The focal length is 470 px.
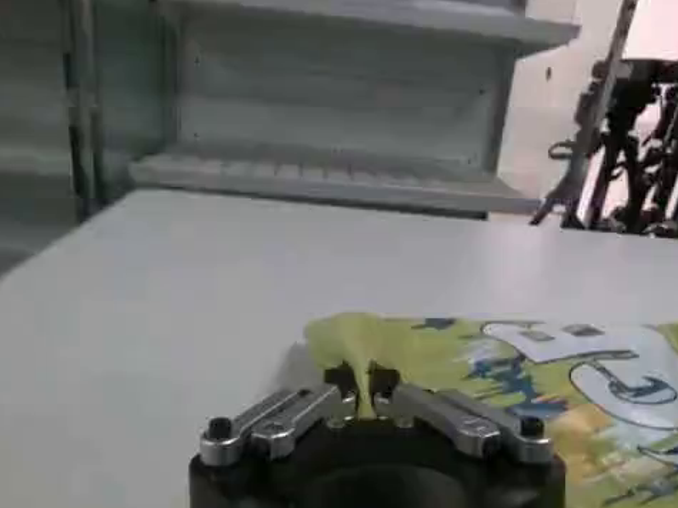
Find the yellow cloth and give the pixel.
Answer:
[545, 393]

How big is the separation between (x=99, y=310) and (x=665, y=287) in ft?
1.659

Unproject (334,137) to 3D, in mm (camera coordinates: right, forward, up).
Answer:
(-13, 1346, 330)

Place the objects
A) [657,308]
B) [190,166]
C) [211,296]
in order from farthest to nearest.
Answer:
[190,166]
[657,308]
[211,296]

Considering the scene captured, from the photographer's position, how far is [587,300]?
41.6 centimetres

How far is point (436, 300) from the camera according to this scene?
38.2 cm

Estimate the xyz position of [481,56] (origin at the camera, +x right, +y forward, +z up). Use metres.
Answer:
(0.391, 1.301, 0.542)

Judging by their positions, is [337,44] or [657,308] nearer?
[657,308]

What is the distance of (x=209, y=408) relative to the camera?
0.234 metres

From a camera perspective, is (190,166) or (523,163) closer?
(190,166)

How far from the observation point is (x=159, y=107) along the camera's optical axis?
1.194m

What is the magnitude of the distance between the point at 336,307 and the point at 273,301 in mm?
47

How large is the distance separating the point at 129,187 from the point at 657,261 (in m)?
0.954

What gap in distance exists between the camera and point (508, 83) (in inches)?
52.24

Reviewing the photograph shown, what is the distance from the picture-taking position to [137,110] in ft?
3.436

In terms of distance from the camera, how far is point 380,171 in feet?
3.823

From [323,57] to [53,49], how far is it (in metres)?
0.705

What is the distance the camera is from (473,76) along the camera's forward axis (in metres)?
1.315
